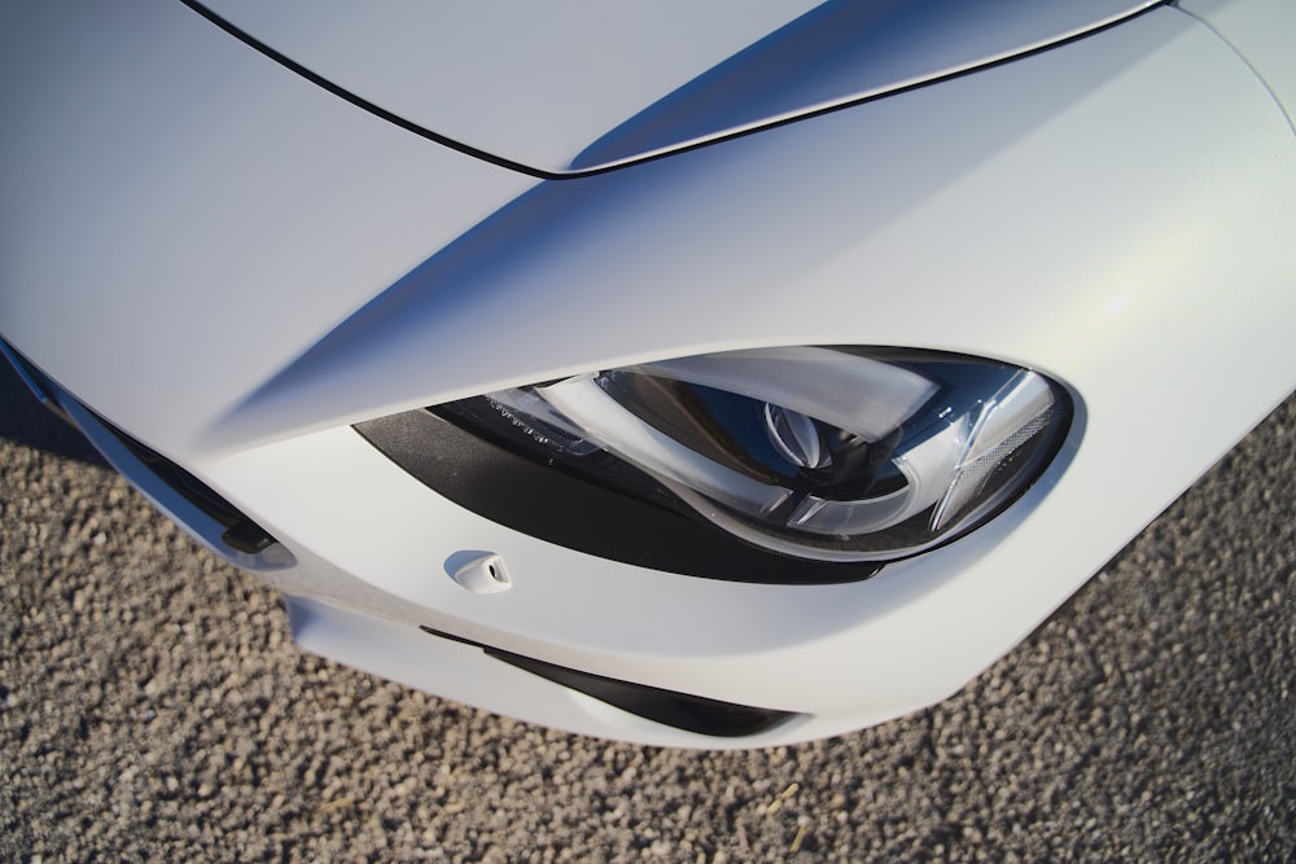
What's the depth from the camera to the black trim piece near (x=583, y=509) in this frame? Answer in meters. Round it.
Estimated at 1.30 meters.
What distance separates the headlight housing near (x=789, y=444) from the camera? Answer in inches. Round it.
It's about 48 inches away.
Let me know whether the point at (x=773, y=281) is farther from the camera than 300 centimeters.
No.
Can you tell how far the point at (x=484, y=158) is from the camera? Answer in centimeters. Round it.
Looks like 124 centimeters.
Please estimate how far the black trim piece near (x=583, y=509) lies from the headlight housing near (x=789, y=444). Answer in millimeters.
Estimated: 174 millimeters.
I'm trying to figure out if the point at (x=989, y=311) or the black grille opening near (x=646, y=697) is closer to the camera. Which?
The point at (x=989, y=311) is nearer.
